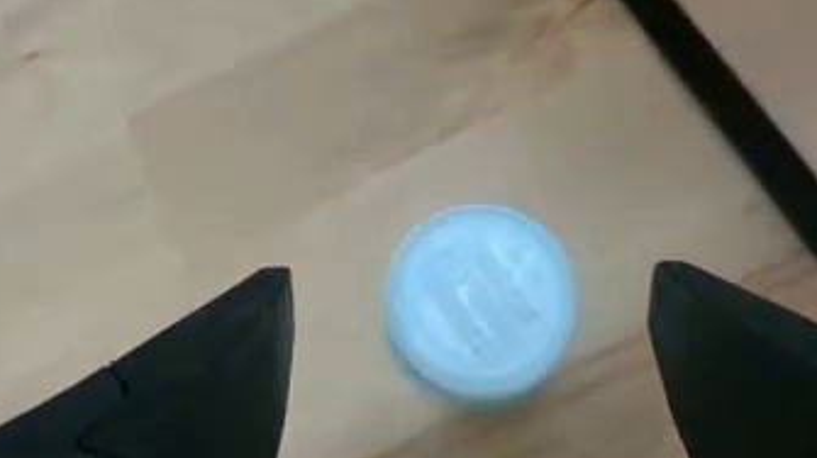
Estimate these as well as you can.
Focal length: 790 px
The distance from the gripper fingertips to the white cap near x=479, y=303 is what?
~0.4 centimeters
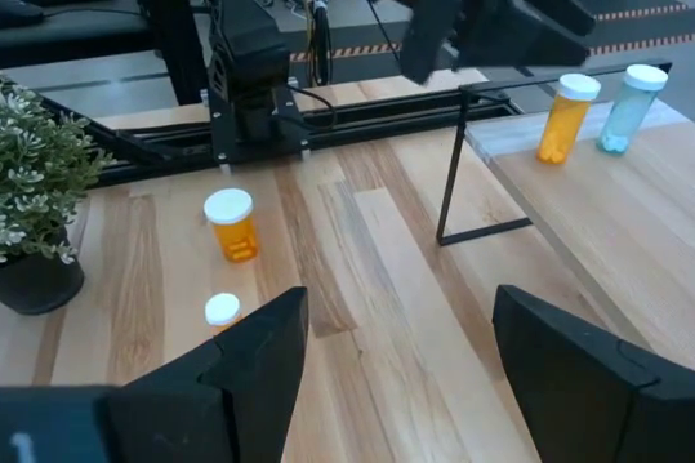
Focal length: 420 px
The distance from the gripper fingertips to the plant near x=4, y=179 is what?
~33.1 centimeters
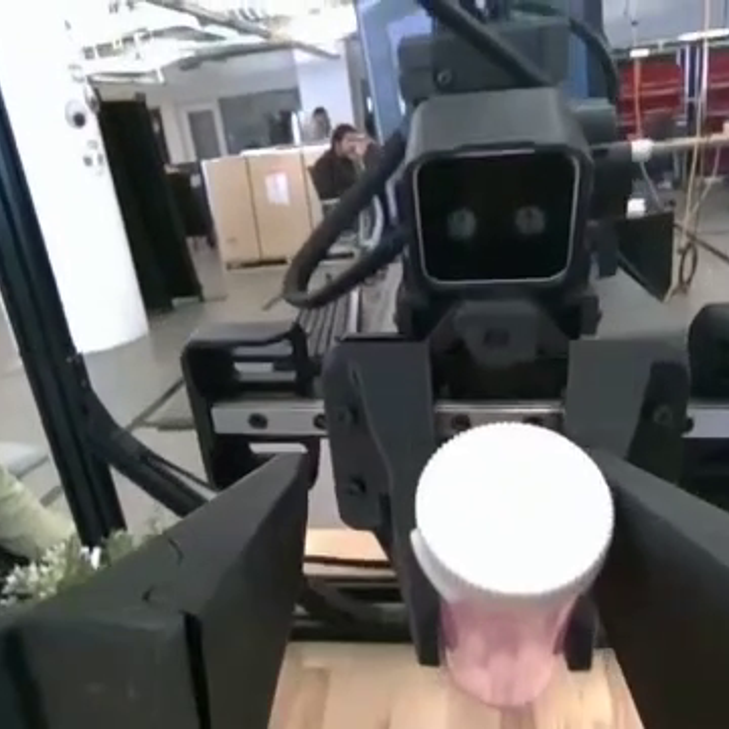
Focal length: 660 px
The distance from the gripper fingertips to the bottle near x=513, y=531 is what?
~2.8 centimeters
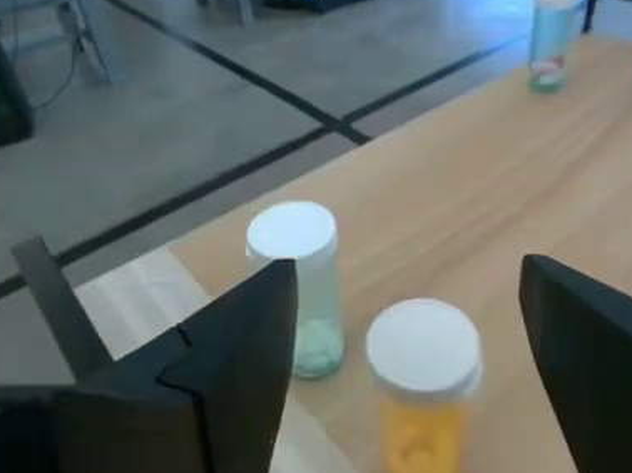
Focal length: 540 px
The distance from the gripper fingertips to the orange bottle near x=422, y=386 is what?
~2.7 centimeters
